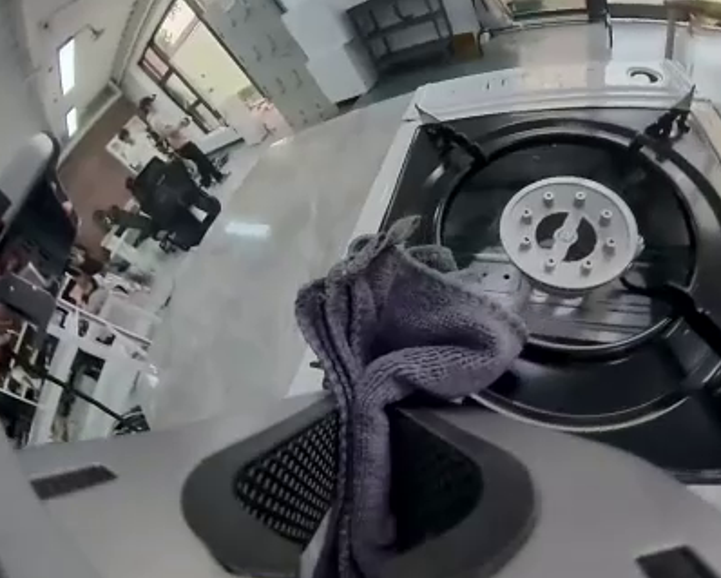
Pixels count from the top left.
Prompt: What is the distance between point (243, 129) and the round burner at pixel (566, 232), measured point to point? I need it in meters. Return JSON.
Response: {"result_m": 4.48}

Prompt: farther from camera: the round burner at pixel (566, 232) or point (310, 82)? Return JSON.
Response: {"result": "point (310, 82)"}

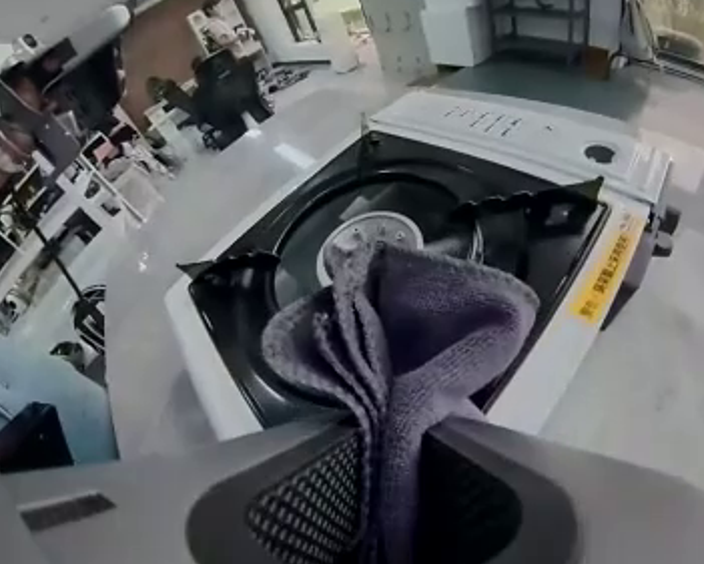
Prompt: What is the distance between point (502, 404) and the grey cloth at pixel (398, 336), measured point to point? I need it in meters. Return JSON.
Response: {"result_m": 0.06}

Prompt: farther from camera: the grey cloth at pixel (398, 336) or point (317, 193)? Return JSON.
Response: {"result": "point (317, 193)"}

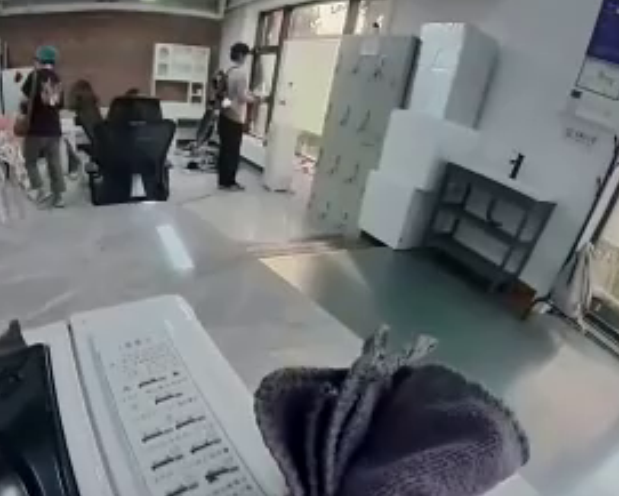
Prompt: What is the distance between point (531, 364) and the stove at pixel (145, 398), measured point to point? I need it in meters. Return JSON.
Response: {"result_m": 1.91}

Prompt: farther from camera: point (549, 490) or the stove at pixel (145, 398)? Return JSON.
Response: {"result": "point (549, 490)"}

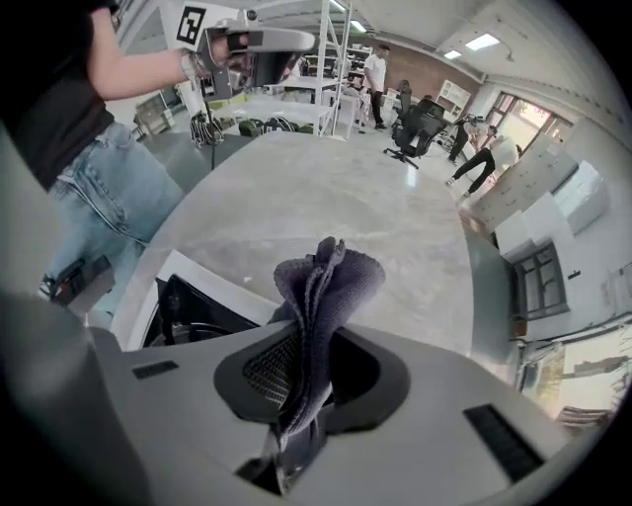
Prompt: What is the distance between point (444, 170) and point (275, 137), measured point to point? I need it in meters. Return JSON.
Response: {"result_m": 3.45}

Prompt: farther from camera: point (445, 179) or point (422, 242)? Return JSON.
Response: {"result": "point (445, 179)"}

